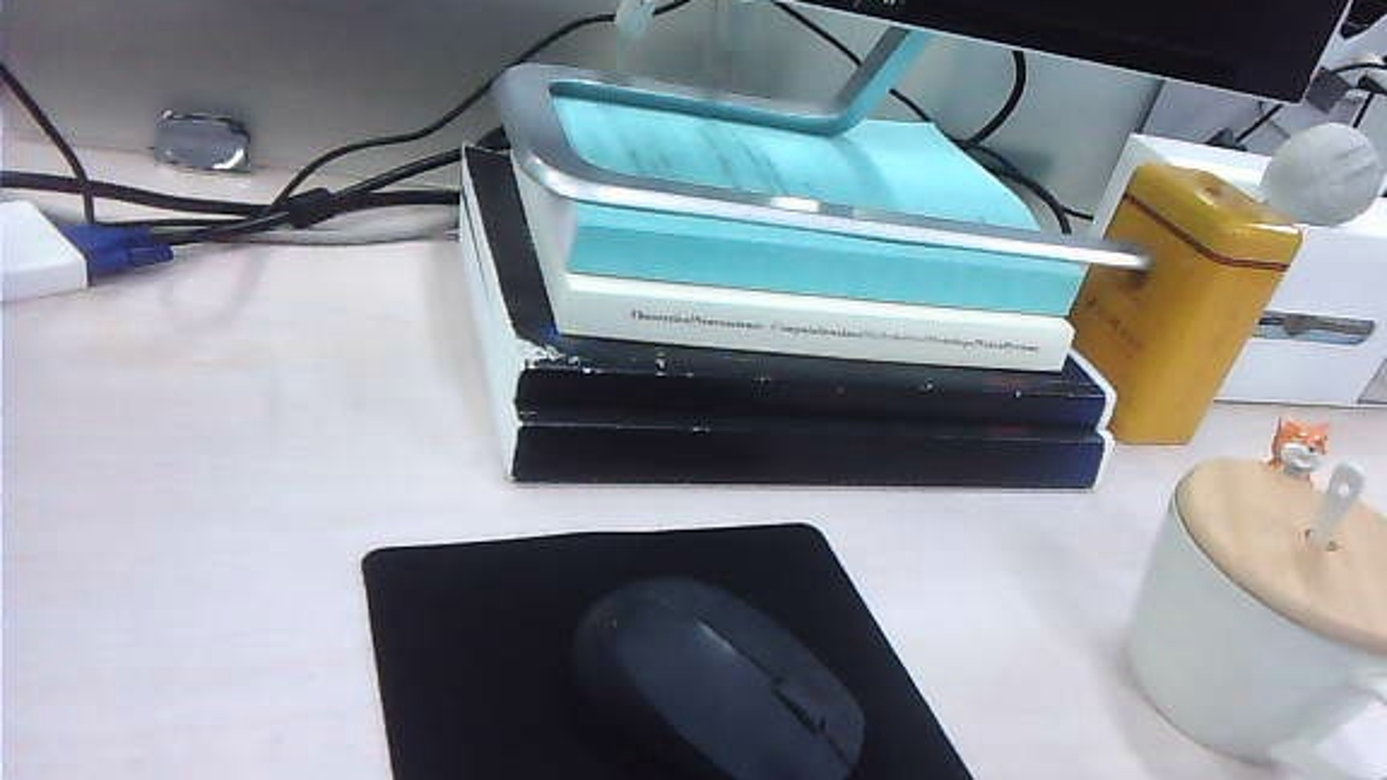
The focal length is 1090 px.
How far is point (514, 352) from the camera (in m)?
0.434
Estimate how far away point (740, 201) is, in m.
0.467
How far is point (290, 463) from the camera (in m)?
0.411
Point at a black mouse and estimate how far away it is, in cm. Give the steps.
Position in the image: (716, 692)
Opposite edges: (669, 761), (772, 622)
Apparent span = √((772 − 669)² + (761 − 622)²) = 173 px
Actual span ≈ 5.4 cm
Distance = focal length × actual span ÷ apparent span = 1090 × 5.4 ÷ 173 = 34.0 cm
